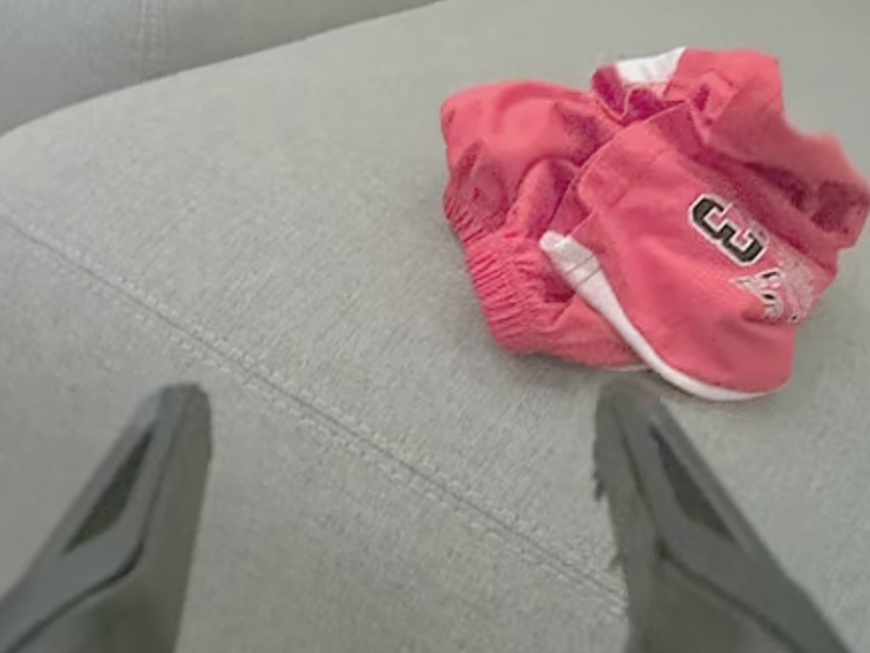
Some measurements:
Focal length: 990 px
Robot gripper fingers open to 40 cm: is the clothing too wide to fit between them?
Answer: nope
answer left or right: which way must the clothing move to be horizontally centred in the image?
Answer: left
